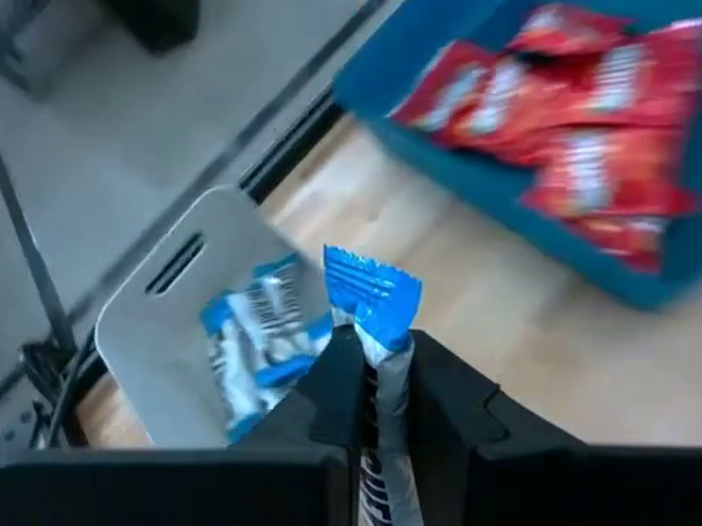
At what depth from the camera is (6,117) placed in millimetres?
2508

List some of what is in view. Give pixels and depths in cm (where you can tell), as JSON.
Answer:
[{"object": "clear rectangular plastic bin", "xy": [163, 316]}, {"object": "blue-and-white wrapped candy", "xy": [370, 297], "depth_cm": 9.9}]

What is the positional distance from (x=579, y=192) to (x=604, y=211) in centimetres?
1.8

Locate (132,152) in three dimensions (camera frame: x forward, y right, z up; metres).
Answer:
(1.943, -0.912, 0.459)

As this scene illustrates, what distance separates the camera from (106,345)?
30.4cm

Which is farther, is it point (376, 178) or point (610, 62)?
point (376, 178)

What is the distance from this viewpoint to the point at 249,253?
1.173 feet

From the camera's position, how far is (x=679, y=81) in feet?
0.934

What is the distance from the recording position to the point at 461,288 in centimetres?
31.1

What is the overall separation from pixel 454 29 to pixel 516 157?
0.133m

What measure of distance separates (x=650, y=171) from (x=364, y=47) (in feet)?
0.652

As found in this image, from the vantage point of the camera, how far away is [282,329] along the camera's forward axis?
1.041 feet

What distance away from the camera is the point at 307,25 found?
1.852 meters

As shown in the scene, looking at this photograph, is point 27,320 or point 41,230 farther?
point 41,230

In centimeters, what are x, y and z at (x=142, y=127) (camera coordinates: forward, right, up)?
(198.8, -88.9, 57.6)

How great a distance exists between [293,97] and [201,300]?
1494mm

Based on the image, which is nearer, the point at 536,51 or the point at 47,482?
the point at 47,482

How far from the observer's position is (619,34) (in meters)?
0.319
